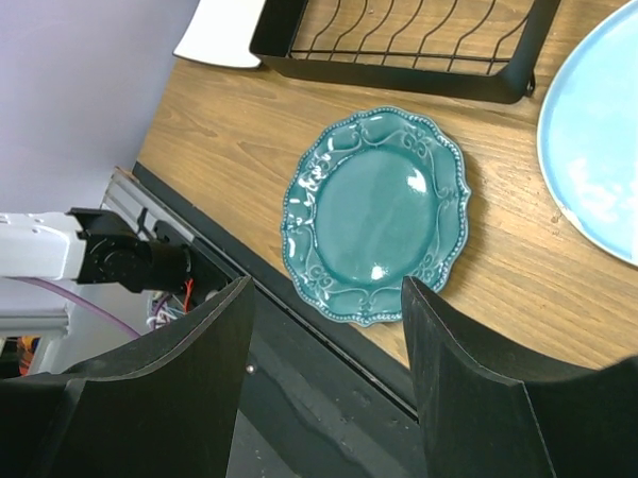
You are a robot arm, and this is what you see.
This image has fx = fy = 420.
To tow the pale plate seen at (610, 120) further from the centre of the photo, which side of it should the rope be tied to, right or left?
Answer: right
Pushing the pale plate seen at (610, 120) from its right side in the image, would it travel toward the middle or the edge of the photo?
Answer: the middle
